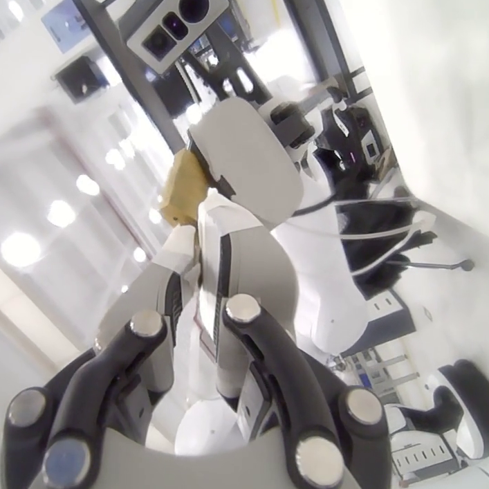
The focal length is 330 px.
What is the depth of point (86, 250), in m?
4.904
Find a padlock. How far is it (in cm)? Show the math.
Pixel: (182, 189)
Edges: (171, 226), (197, 157)
Apparent span = √((197 - 171)² + (226 - 157)²) = 74 px
Real span ≈ 3.2 cm
Depth = focal length · real span / apparent span = 330 · 3.2 / 74 = 14.3 cm
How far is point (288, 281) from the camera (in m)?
0.101
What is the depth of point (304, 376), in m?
0.072
